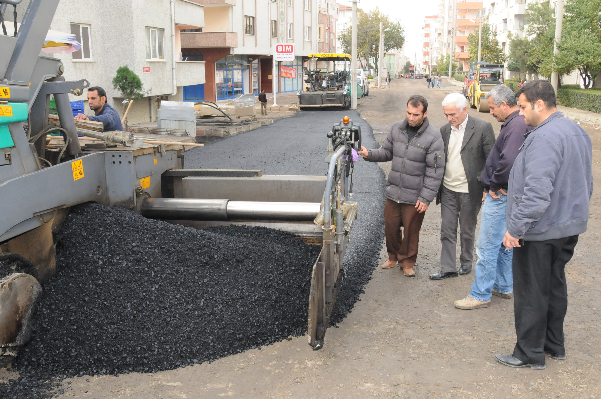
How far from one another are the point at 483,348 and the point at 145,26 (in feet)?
62.1

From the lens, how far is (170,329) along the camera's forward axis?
145 inches

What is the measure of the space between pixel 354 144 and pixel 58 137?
94.7 inches

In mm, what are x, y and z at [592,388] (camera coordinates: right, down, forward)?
(1751, 1136, 3367)

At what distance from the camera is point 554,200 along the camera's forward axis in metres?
3.47

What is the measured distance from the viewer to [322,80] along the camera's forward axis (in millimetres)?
28616

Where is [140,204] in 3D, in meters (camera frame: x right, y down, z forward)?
(-1.36, 0.04, 4.69)

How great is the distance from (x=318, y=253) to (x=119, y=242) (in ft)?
5.41

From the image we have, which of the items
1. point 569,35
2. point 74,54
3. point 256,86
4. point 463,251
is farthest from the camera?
point 256,86

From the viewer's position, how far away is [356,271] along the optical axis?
17.3ft

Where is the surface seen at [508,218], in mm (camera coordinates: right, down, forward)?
(1381, 129, 3730)

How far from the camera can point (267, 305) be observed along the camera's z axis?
13.2 feet

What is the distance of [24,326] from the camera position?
355 cm

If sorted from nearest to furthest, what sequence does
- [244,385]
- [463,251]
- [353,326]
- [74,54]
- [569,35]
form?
[244,385] → [353,326] → [463,251] → [74,54] → [569,35]

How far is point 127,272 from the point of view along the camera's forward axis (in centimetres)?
392

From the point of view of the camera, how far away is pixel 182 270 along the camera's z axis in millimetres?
4027

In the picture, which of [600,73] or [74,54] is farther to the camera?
[600,73]

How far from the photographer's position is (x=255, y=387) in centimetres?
337

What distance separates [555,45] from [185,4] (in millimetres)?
16091

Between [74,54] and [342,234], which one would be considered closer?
[342,234]

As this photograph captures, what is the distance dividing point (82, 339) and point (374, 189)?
19.8 feet

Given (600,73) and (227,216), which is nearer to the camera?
(227,216)

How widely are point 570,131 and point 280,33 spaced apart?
38.2 metres
